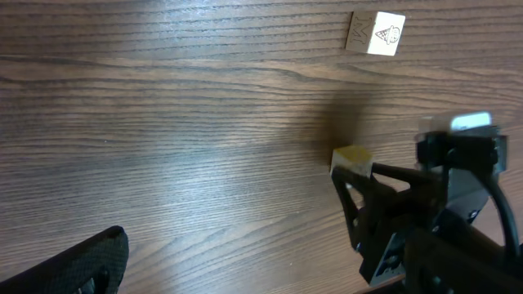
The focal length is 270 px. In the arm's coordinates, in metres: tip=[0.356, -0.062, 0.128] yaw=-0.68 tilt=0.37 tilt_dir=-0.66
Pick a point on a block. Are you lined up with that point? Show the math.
Block: at (377, 25)
Where the gripper would land: (198, 119)
Offset right in the image ~ 0.135 m
Offset up in the image ~ 0.070 m
Image right, in the arm's axes = (cos(yaw), sin(yaw)) = (cos(-0.68), sin(-0.68)) = (0.778, -0.629)
Image up, in the arm's axes = (-sin(yaw), cos(yaw)) = (0.629, 0.778)
Move = offset right * image right + offset up * image up = 0.135 * (0.778, -0.629) + 0.070 * (0.629, 0.778) = (0.149, -0.030) m
Goal = tip + move = (0.356, -0.062) + (0.149, -0.030) = (0.505, -0.092) m
Distance to move = sqrt(0.149**2 + (-0.030)**2) = 0.152 m
Lined up (within 0.02 m)? 0.152 >= 0.02, so no
